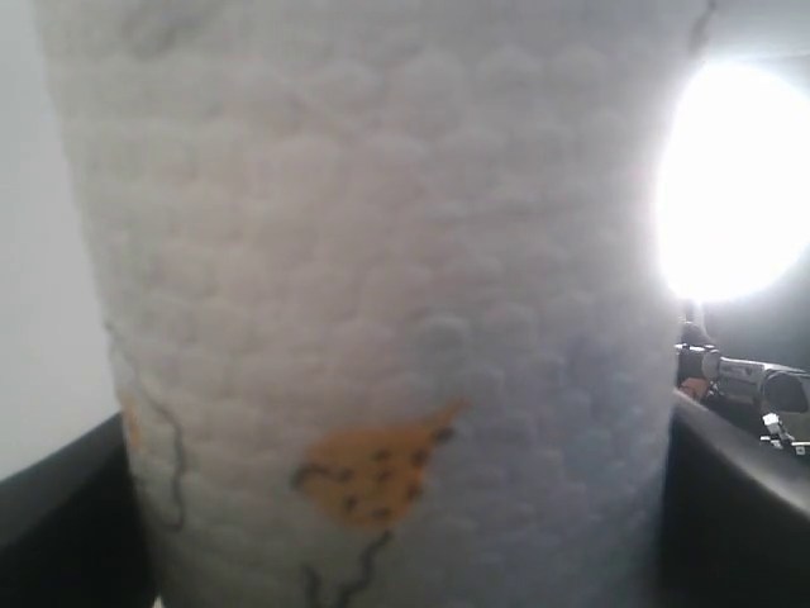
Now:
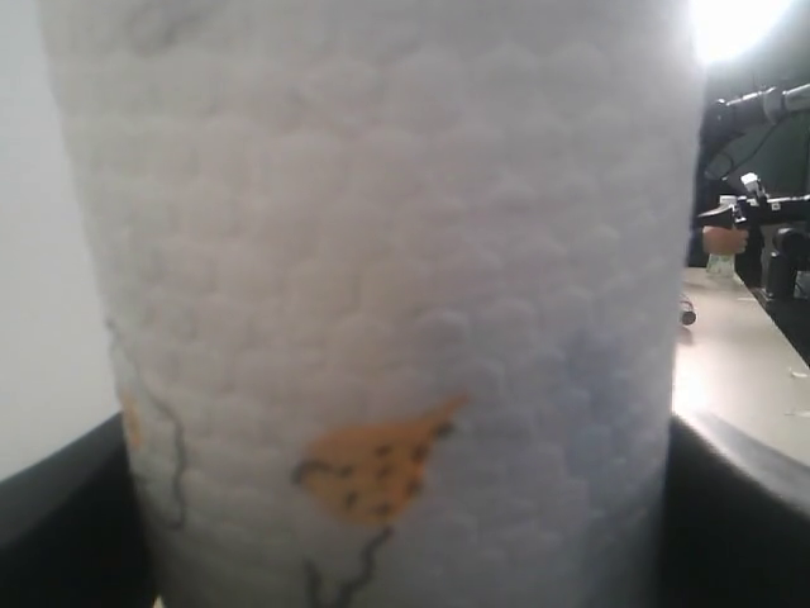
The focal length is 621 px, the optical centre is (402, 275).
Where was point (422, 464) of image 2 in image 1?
moved
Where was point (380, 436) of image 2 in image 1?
moved
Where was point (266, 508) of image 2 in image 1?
moved
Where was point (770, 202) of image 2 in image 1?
[792, 442]
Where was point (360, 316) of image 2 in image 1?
moved
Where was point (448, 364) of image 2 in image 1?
moved
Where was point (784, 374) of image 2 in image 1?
out of view
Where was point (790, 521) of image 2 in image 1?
on the gripper
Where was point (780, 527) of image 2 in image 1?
on the gripper
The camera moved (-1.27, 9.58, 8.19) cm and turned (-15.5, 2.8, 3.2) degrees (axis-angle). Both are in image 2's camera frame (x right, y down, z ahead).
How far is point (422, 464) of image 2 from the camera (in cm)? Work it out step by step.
Same point in image 1: it moved, so can't triangulate
Depth ~ 6.3 cm
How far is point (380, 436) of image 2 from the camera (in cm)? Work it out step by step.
Same point in image 1: it moved, so can't triangulate
Depth ~ 6.2 cm
